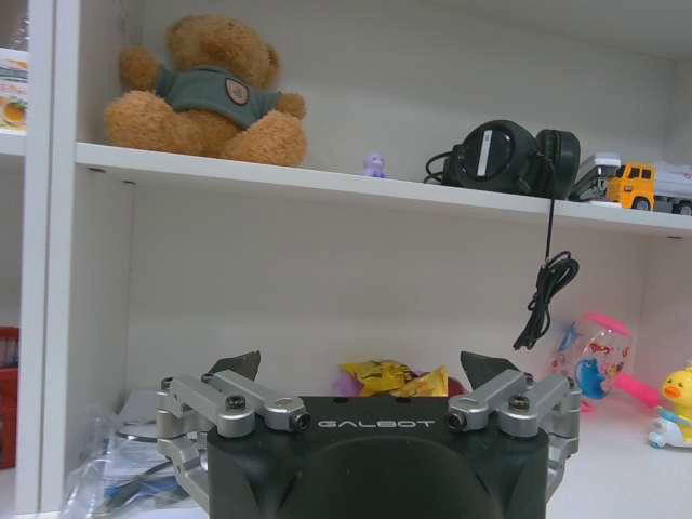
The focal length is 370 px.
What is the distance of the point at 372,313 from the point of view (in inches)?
24.22

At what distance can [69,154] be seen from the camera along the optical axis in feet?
1.047

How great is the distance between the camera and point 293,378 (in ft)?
1.945

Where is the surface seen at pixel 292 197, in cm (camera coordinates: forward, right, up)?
(50.6, -6.9, 6.4)

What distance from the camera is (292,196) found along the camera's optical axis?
48.8 cm

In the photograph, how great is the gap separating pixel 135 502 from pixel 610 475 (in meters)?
0.557

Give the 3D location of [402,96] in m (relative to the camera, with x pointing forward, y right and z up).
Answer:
(0.600, 0.094, 0.238)

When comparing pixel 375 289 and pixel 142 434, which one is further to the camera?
pixel 375 289

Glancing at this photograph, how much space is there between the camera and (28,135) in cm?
31.1

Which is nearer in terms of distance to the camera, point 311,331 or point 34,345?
point 34,345

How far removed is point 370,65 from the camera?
58.3cm

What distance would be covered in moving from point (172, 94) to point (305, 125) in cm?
19.4

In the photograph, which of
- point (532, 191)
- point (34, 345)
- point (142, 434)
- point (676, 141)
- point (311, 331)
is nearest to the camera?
point (34, 345)

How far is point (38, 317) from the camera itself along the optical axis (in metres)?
0.322

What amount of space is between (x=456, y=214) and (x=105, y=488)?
519 mm

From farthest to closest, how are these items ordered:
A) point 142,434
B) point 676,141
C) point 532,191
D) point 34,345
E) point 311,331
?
point 676,141, point 311,331, point 532,191, point 142,434, point 34,345

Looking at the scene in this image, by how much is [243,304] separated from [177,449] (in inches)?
17.50

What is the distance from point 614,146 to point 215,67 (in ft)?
2.370

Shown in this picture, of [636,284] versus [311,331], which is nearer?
[311,331]

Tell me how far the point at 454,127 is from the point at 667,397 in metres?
0.533

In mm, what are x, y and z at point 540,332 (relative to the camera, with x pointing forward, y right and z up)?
(467, 246, -110)

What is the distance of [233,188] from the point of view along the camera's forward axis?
1.501 feet

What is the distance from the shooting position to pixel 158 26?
19.87 inches
